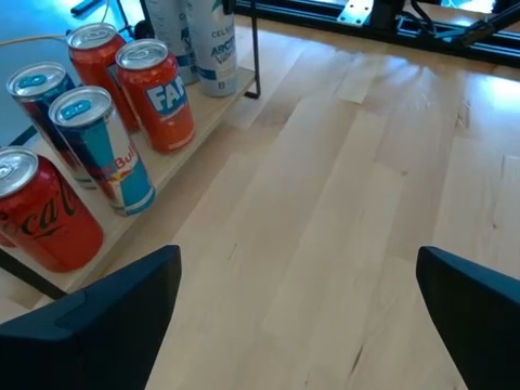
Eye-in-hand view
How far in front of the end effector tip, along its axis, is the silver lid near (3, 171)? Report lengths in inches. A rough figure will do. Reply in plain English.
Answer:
Along where the gripper points, the separation between its tips and the silver lid near (3, 171) is 6 inches.
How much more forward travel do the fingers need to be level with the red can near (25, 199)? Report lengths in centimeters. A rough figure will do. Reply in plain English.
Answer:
For the fingertips to be even with the red can near (25, 199), the arm must advance 15 centimeters.
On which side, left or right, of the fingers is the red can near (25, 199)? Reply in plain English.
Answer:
Compared with the jaws, the red can near (25, 199) is off to the left.
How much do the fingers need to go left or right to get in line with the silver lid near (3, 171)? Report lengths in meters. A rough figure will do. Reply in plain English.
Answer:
The left-right offset of the silver lid near (3, 171) with respect to the end effector is 0.21 meters to the left.
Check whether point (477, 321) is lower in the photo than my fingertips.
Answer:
Yes.
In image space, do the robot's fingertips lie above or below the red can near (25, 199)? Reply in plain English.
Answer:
In the photo, the robot's fingertips are below the red can near (25, 199).
